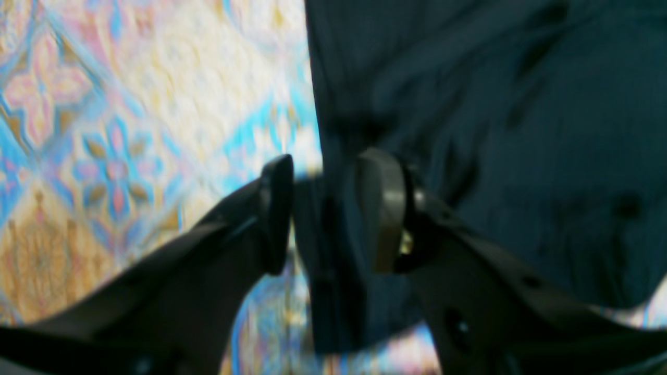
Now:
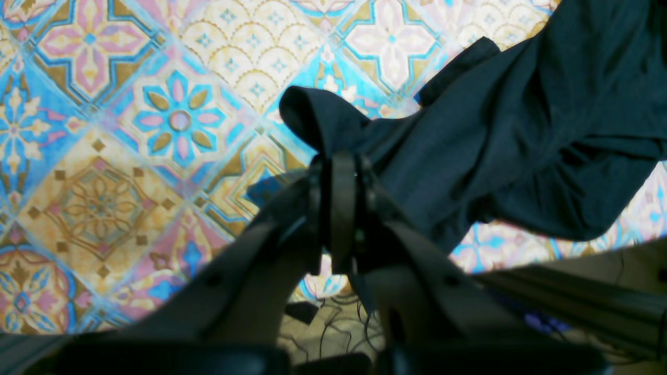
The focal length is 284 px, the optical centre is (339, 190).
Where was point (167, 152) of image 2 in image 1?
[101, 204]
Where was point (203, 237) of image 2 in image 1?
hidden
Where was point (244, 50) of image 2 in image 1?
[189, 92]
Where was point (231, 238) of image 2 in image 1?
hidden
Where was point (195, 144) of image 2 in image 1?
[131, 195]
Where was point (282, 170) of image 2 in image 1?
hidden
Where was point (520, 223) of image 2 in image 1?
hidden
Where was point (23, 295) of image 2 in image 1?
out of view
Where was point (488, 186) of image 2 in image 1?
hidden
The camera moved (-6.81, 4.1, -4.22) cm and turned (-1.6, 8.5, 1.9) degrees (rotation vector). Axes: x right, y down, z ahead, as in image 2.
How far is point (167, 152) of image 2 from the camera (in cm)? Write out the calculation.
In image 1: (101, 204)
Lens distortion: small
Without the rotation = (101, 204) rotated by (1.6, -8.5, -1.9) degrees = (19, 207)
Shift in x = 19 - 167 = -148 px
Pixels from centre = 19 - 339 = -320 px
Depth = (focal length × move right - pixels from centre × move ahead) / shift = (284 × (-6.81) - (-320) × (-4.22)) / (-148) = (-1934.04 - 1350.4) / (-148) = -3284.44 / (-148) = 22.2 cm
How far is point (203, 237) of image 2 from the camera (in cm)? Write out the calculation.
In image 1: hidden, so can't triangulate
Depth by eye ≈ 22.2 cm
